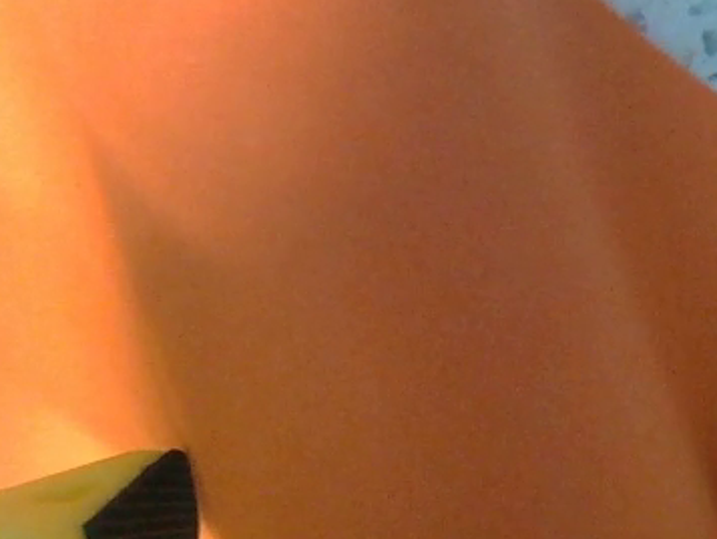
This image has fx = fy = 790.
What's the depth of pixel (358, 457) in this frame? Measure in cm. about 10.6 cm
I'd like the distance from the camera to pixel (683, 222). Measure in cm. about 8.4 cm
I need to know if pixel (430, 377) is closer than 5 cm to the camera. no
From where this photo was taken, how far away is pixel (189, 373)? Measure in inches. about 4.3 in
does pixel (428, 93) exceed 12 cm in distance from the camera no
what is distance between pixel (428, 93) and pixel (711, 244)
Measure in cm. about 3.7 cm
